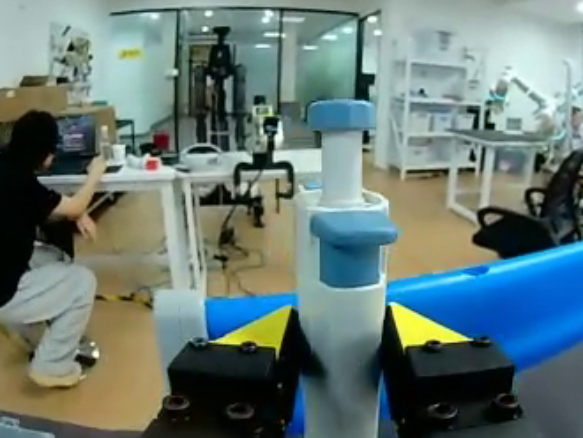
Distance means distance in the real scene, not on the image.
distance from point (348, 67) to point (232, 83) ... 3.0 metres
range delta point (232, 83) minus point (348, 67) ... -2.5 metres
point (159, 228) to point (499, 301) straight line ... 3.0 metres
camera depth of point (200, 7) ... 4.8 metres
